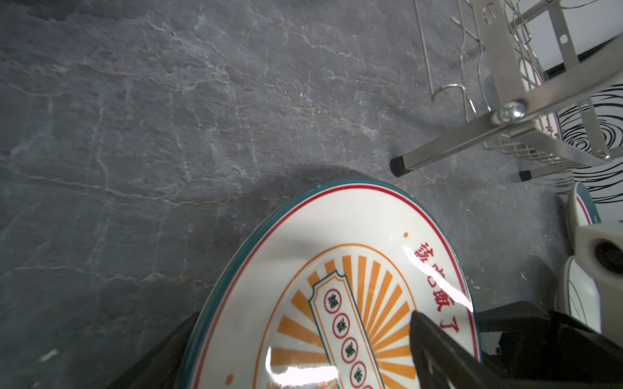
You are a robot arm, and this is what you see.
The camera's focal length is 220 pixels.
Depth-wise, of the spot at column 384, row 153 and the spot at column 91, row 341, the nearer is the spot at column 91, row 341.
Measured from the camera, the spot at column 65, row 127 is 9 cm away.
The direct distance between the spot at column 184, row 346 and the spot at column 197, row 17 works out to 15 cm.
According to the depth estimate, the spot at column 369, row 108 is 19 cm from the camera.
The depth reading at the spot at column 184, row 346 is 8 cm.
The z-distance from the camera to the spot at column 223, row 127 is 12 cm.
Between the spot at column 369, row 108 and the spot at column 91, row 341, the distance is 21 cm.
